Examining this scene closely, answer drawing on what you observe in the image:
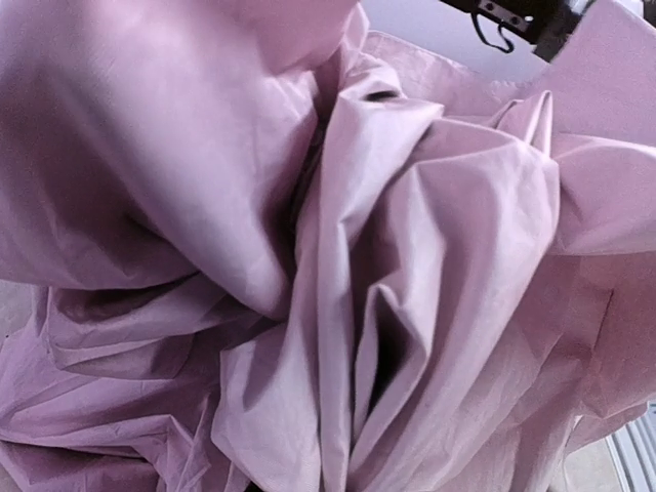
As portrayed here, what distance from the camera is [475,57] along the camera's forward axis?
57.0 cm
